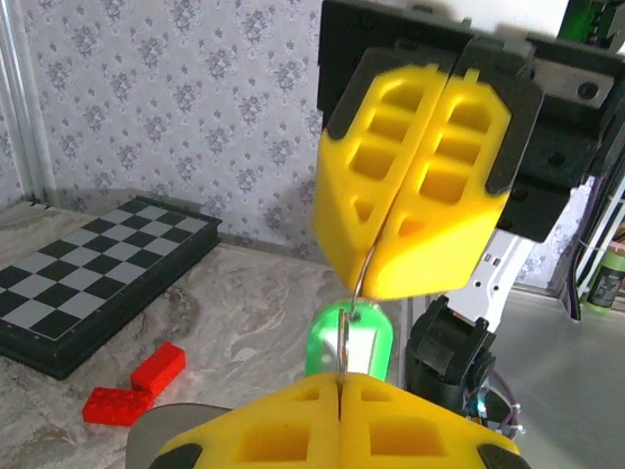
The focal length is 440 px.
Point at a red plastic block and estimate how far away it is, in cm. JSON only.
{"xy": [162, 368], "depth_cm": 50.1}
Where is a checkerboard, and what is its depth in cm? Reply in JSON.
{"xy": [45, 312], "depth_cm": 53.2}
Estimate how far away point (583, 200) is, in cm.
72.2
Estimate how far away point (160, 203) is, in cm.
80.4
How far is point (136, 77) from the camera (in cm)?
74.5
